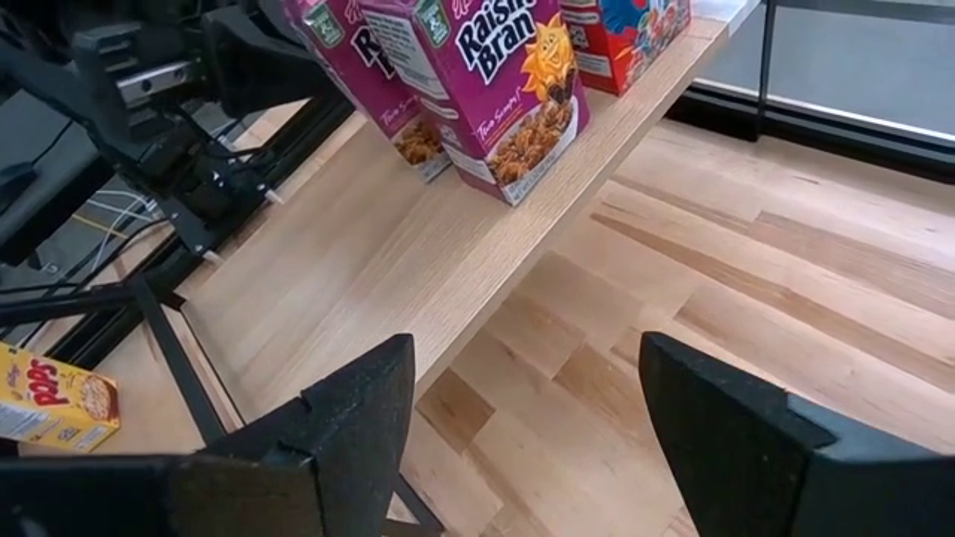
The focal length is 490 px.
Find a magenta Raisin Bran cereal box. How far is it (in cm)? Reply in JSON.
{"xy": [479, 52], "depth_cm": 20.8}
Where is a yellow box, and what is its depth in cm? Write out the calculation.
Location: (57, 400)
Edge pixels: (49, 444), (63, 365)
Size in the image = √((63 - 49)² + (444 - 365)²) = 80 px
Actual size ≈ 8.0 cm
Distance from the camera = focal length · actual size / size in the image = 490 · 8.0 / 80 = 49.0 cm
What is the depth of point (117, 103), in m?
0.248
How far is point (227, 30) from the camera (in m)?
0.271
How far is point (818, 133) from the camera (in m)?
0.377
